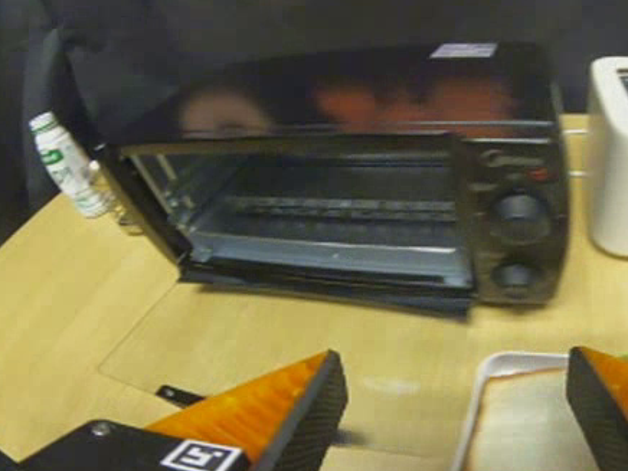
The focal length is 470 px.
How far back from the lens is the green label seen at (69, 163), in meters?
Its depth is about 0.602 meters.
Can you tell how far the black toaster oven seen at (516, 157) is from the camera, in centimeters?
The camera is 22.5 centimeters from the black toaster oven seen at (516, 157).
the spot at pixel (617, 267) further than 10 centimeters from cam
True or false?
True.
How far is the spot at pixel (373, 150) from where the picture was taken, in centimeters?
About 26.0 centimeters from the camera.
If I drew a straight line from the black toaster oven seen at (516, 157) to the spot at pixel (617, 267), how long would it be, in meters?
They're about 0.200 meters apart.
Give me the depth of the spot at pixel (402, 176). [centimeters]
Around 46.2 centimeters.
